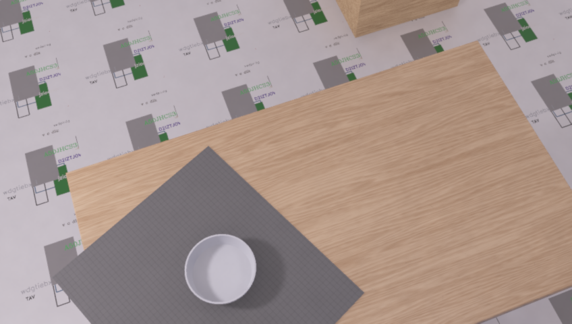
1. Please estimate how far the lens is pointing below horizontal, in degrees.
64
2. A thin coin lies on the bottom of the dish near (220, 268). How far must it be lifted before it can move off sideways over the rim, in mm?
30
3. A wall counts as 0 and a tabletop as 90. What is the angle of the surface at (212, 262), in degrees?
90
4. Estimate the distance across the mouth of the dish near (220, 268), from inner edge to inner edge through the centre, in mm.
119
